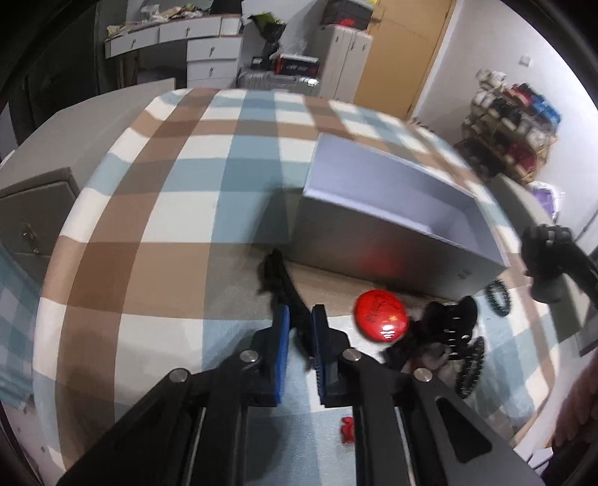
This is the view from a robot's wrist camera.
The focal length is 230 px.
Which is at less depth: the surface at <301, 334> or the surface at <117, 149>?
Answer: surface at <301, 334>
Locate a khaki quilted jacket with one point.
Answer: khaki quilted jacket not visible
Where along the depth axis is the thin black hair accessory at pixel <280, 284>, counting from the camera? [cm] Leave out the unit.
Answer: 15.8
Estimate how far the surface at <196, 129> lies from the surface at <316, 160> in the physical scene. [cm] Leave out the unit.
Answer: 21.0
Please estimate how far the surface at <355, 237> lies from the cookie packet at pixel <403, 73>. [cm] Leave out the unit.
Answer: no cookie packet in this image
